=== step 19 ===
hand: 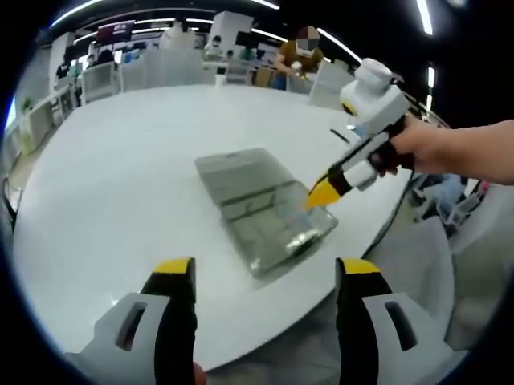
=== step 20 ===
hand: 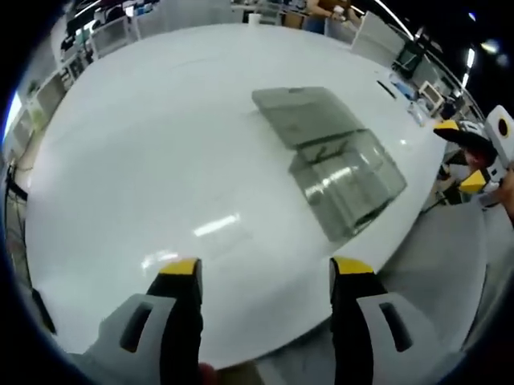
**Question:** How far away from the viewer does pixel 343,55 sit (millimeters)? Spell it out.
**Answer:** six hundred nineteen millimetres

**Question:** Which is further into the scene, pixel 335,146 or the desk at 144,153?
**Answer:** pixel 335,146

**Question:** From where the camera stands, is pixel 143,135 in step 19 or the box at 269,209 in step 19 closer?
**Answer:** the box at 269,209 in step 19

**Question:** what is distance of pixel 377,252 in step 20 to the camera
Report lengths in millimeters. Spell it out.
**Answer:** one hundred ninety-three millimetres

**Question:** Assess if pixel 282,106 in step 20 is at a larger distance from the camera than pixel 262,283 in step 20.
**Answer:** yep

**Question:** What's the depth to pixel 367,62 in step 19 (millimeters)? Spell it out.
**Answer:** one hundred fourteen millimetres

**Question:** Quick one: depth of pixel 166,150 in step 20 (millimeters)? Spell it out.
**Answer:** two hundred three millimetres

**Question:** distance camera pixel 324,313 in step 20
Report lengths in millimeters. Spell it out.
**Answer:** one hundred forty-nine millimetres

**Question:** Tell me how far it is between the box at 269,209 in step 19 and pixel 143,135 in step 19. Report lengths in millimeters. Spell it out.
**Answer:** four hundred seven millimetres

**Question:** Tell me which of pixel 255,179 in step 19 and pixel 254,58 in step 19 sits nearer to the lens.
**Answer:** pixel 255,179 in step 19

